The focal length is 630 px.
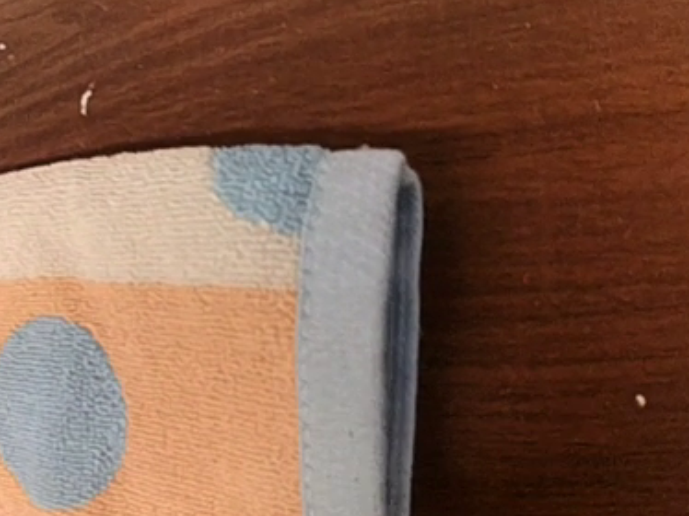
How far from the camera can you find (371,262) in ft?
0.32

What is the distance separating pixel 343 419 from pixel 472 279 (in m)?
0.04

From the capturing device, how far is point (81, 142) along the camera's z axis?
0.15 meters

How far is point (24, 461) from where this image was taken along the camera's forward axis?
126mm

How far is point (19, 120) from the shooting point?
0.16 m

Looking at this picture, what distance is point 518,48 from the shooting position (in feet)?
0.39

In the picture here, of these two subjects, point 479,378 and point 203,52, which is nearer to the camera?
point 479,378

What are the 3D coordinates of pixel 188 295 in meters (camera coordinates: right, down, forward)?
(-0.028, 0.007, 0.111)

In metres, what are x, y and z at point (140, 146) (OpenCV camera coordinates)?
(-0.048, -0.027, 0.142)

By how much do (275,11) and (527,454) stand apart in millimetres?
109

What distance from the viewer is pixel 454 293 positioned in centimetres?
11.3

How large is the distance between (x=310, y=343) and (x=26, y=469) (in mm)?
81

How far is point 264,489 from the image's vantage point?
0.10 m

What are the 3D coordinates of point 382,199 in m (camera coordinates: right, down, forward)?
(0.006, -0.009, 0.099)

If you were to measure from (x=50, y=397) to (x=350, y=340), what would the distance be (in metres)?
0.07

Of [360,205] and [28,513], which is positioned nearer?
[360,205]

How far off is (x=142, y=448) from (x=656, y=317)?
10.1 centimetres

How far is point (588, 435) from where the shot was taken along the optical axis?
10.1cm

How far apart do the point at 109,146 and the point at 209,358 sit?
0.07 metres

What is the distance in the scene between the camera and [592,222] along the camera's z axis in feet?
0.35
